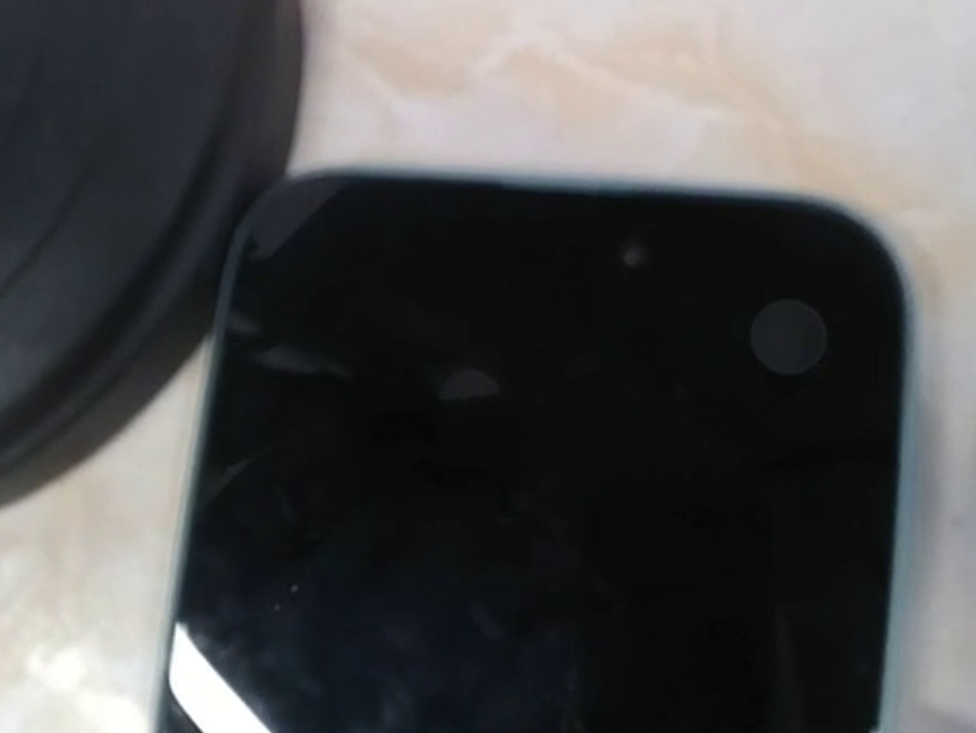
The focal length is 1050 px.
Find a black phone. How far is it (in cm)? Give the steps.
Pixel: (549, 498)
Edge pixels: (197, 471), (904, 503)
Apparent span = √((904 - 197)² + (503 - 471)²) = 708 px
True span ≈ 7.0 cm
Distance from the camera = focal length · true span / apparent span = 1050 · 7.0 / 708 = 10.4 cm
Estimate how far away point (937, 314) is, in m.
0.107
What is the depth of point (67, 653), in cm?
10.8
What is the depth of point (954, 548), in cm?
10.1
